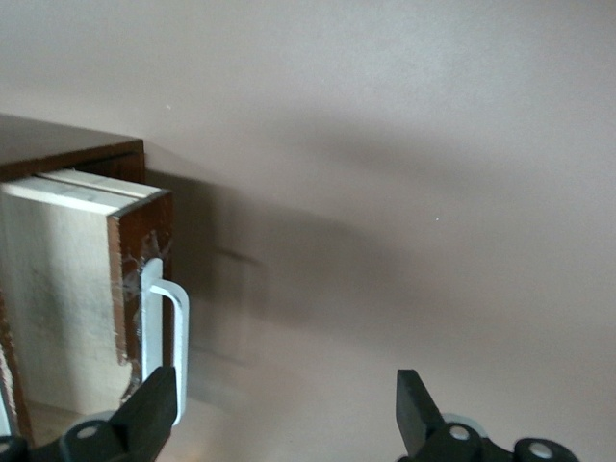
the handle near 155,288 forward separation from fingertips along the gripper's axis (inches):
6.4
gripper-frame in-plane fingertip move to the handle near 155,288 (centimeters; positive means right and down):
(-12.4, 2.0)
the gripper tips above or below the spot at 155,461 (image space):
above
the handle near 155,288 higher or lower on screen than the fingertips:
higher
